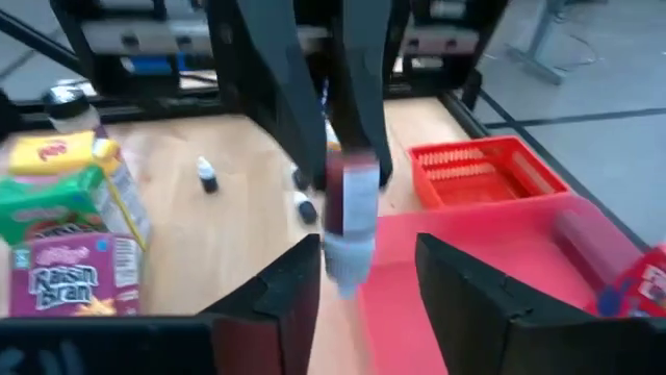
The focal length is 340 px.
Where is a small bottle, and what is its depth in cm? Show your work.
Location: (73, 114)
Edge pixels: (55, 129), (89, 105)
Apparent span = √((89 - 55)² + (129 - 105)²) = 42 px
True span ≈ 4.8 cm
Depth = focal length × true span / apparent span = 340 × 4.8 / 42 = 38.9 cm
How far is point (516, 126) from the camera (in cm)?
210.0
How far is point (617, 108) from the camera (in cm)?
225.5
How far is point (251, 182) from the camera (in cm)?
45.6
